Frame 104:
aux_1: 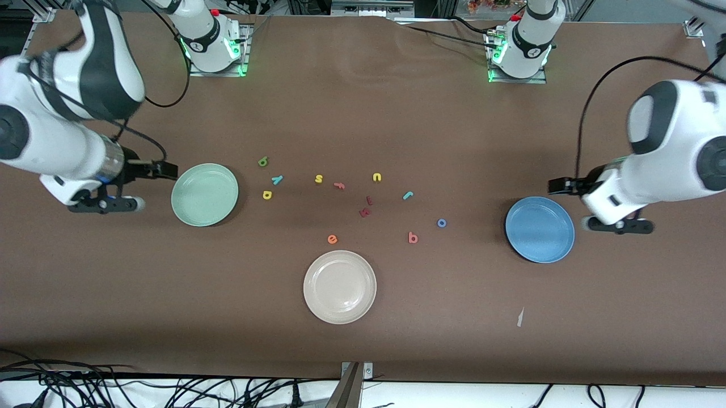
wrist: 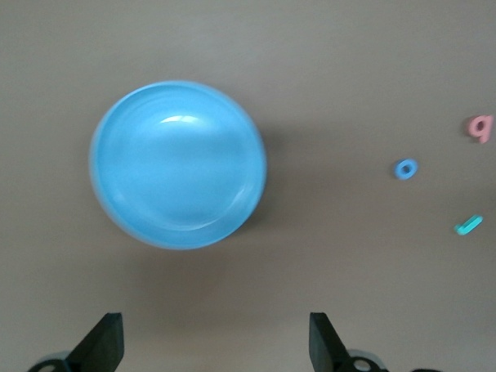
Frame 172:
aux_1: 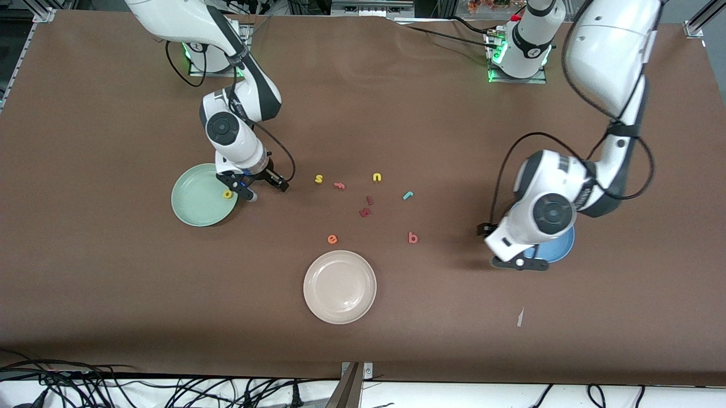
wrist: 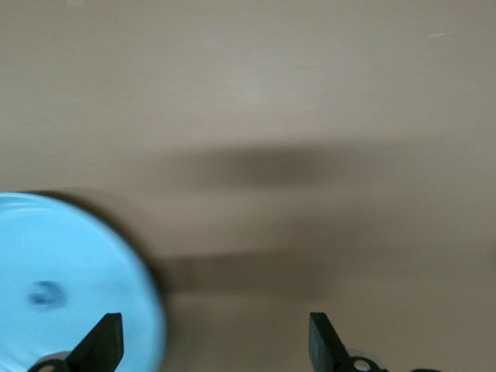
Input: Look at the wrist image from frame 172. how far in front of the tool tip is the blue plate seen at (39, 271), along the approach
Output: 88 millimeters
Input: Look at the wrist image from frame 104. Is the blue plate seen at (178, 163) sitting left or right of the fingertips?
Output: Left
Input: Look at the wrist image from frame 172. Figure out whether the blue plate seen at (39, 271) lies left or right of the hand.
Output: Left
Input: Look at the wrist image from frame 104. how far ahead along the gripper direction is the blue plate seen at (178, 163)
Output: 227 millimeters
